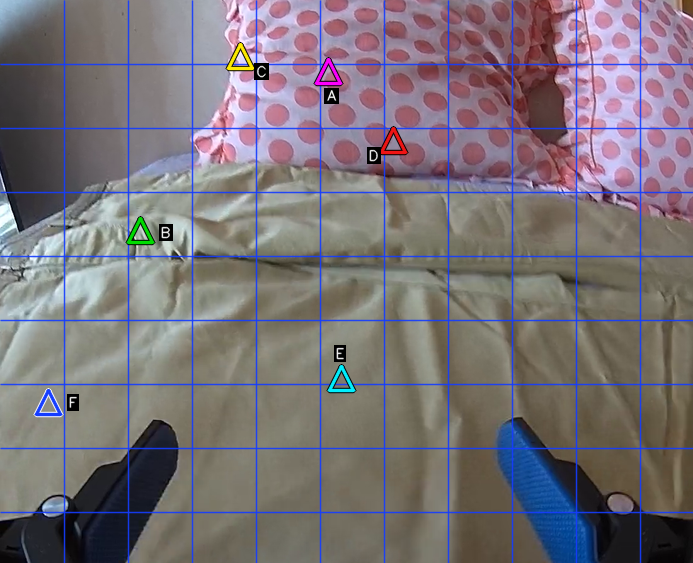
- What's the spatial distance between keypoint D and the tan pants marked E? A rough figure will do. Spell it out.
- Thirty-one centimetres
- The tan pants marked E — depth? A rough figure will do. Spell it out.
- Eighteen centimetres
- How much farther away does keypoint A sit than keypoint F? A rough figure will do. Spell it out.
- Twenty-five centimetres
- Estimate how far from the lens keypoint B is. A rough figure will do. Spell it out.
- Twenty-seven centimetres
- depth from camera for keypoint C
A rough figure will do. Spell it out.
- Forty-three centimetres
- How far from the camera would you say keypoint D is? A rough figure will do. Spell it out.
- Forty-one centimetres
